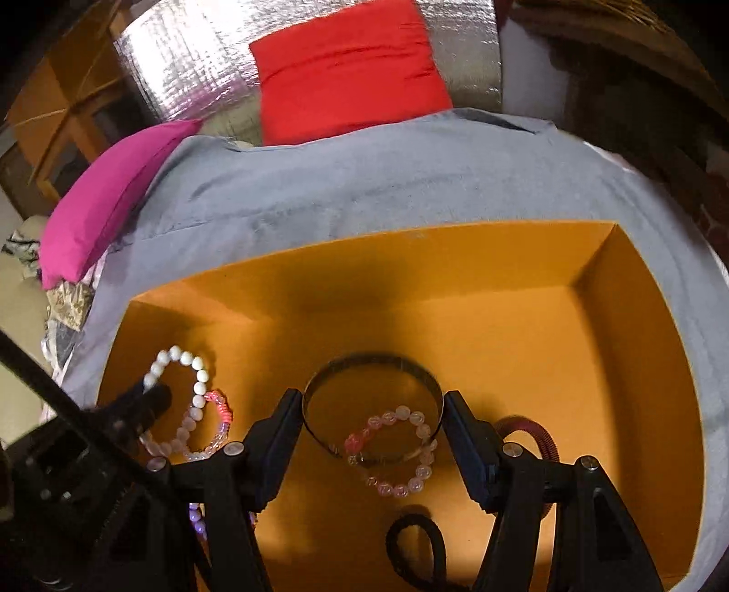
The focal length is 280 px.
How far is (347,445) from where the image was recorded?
0.133m

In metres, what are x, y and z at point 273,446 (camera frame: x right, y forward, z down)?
(-0.030, 0.079, 0.040)

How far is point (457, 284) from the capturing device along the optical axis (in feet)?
0.533

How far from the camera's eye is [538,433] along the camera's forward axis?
4.51 inches

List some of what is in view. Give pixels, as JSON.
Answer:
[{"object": "clear-and-pink bead bracelet", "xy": [401, 456]}, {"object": "metal bangle", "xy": [364, 360]}, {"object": "orange box", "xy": [638, 346]}, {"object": "dark red band", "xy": [531, 428]}]

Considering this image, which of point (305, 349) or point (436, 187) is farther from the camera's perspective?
point (436, 187)

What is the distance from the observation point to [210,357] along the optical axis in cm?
19.8

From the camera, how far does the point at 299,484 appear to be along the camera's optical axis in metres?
0.134

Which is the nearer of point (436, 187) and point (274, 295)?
point (274, 295)

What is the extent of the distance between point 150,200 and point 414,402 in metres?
0.510

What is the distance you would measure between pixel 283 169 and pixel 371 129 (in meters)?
0.158

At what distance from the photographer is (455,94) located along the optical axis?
537mm

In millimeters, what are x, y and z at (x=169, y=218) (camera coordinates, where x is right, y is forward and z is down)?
(-310, 331, -159)

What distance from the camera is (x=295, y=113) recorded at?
0.436 metres

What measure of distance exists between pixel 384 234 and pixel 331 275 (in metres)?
0.042

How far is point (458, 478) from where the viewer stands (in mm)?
118

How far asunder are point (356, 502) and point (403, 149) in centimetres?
37.1

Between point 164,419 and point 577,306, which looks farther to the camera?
point 164,419
